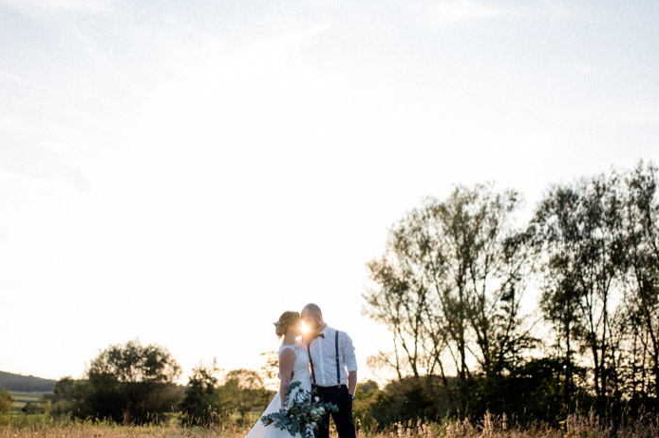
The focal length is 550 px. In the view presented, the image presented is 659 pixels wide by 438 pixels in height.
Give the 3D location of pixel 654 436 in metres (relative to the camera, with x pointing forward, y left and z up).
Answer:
(10.39, -6.17, -4.14)

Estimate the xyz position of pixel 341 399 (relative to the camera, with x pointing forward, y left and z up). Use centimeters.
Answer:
(727, -16, -243)

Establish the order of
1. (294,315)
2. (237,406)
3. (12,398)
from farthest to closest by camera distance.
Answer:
1. (12,398)
2. (237,406)
3. (294,315)

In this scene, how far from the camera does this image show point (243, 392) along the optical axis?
26576 mm

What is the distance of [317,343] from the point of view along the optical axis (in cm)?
740

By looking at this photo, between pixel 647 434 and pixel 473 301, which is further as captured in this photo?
pixel 473 301

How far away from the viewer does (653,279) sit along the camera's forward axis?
28770 mm

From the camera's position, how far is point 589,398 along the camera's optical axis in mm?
27333

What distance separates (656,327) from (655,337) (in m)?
0.58

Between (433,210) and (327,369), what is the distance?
84.3 feet

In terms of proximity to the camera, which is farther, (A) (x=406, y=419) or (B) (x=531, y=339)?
(B) (x=531, y=339)

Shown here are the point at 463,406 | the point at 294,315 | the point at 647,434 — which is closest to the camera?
the point at 294,315

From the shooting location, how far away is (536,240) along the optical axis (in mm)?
31231

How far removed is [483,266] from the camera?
30780 mm

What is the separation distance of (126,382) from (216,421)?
23516mm

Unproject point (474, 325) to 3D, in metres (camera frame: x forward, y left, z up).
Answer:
(29.20, -7.73, -5.71)

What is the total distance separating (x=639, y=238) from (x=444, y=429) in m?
22.6

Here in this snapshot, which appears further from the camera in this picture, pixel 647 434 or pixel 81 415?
pixel 81 415

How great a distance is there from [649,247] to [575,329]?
18.9 ft

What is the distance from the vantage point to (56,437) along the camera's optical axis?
10809 millimetres

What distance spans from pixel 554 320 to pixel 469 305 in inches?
182

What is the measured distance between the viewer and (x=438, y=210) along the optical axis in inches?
1259

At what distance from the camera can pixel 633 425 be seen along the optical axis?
12.4 m
